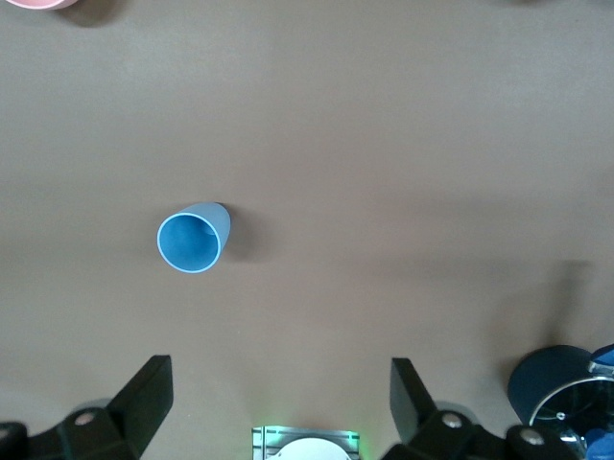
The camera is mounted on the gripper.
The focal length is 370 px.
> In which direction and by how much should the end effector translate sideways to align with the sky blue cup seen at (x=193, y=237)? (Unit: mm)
Probably 149 mm to the left.
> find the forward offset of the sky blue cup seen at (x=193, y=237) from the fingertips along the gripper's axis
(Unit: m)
The sky blue cup seen at (x=193, y=237): 0.362 m.
